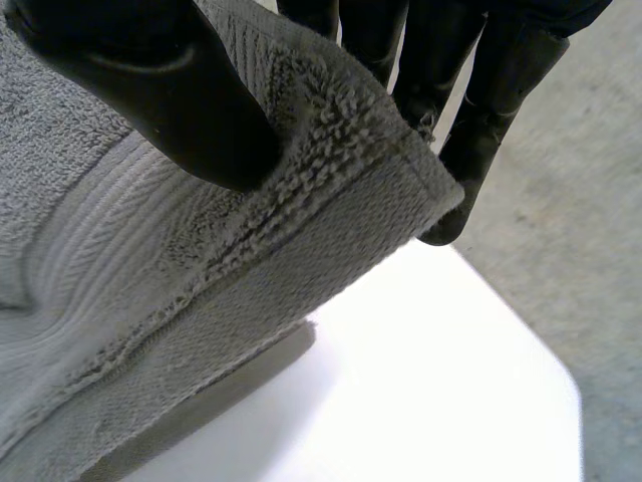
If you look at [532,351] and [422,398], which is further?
[532,351]

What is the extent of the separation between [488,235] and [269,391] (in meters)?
0.47

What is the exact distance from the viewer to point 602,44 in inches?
19.38

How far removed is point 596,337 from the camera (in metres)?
0.57

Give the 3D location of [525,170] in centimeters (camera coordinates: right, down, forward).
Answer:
(30.2, -9.8, 57.0)

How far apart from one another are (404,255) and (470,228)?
168mm

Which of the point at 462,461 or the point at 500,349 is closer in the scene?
the point at 462,461

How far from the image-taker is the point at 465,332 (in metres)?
0.49

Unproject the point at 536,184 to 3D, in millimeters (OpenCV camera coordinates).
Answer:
(316, -77, 567)

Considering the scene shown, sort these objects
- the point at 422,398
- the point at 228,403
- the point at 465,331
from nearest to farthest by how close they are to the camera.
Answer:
the point at 228,403 → the point at 422,398 → the point at 465,331

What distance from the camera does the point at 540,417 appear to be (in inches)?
18.09

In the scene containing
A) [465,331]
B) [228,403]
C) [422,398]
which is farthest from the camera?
[465,331]

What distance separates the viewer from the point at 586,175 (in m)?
0.53

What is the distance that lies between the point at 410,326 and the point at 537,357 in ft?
0.87

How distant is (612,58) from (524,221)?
0.23 m

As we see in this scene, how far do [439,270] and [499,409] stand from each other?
0.20 metres

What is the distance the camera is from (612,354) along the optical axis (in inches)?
22.13

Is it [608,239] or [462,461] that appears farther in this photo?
[608,239]

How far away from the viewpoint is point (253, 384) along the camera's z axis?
27.1cm

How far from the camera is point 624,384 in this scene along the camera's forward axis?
1.842 ft

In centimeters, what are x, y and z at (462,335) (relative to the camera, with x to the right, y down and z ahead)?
(17.6, 11.9, 47.7)

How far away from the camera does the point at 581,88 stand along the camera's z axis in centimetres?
51.3

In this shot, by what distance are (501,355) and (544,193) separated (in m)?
0.24
